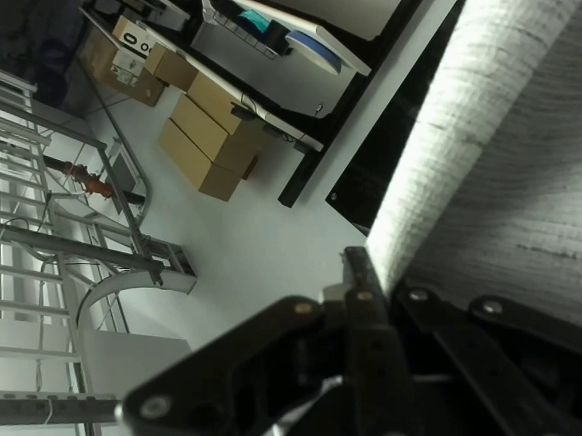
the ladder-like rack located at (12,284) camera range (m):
1.498
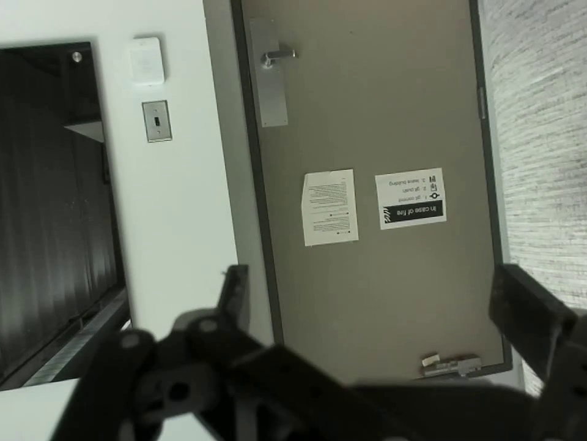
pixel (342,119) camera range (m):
1.989
